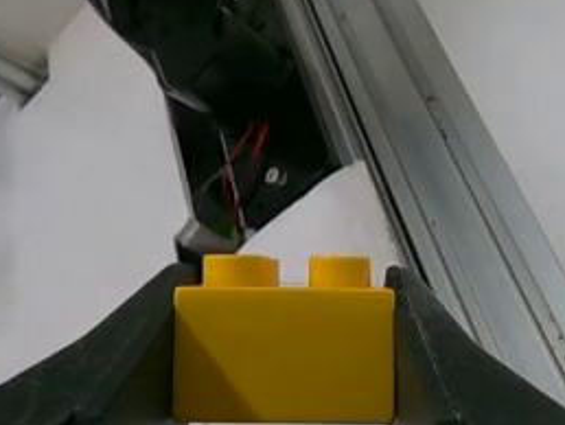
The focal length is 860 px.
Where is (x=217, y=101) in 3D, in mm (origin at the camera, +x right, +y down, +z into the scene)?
(-39, -67, 519)

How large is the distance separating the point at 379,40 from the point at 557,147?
0.167 m

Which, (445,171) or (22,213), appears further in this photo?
(22,213)

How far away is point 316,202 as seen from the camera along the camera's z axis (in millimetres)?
475

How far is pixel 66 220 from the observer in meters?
0.689

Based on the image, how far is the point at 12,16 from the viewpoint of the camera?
2.640 ft

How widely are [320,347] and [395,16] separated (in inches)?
16.76

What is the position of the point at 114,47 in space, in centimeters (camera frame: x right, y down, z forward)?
(-14.5, -14.4, 75.0)

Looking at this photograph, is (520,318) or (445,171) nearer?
(520,318)

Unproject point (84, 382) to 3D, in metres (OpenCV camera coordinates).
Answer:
(-0.021, 0.018, 0.094)

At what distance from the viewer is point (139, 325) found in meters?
0.113

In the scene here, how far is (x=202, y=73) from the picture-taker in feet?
1.623

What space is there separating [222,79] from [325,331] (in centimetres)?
39.9

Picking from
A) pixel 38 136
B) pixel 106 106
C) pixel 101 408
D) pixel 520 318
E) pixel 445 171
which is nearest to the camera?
pixel 101 408

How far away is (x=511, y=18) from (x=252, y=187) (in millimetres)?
178

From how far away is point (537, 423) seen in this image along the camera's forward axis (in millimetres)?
81

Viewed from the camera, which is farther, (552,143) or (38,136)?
(38,136)

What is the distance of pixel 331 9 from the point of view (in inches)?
22.54

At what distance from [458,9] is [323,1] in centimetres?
13.8

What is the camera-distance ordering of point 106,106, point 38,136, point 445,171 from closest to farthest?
point 445,171
point 106,106
point 38,136

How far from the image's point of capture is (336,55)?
549 mm

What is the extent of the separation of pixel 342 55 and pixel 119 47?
10.63 inches

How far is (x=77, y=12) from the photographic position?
32.32 inches
